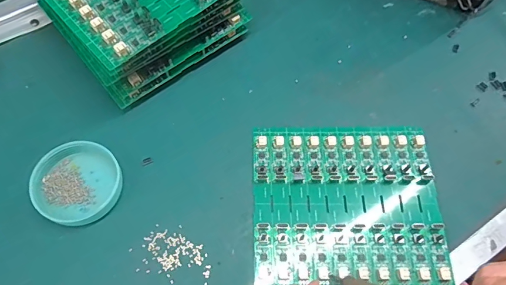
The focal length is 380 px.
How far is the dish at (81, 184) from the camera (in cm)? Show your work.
Edges: (28, 184), (123, 184)
Physical span ≈ 7.3 cm
Span in the image = 123 - 28 = 95 px
Distance from the camera = focal length * physical span / span in the image = 380 * 7.3 / 95 = 29.2 cm
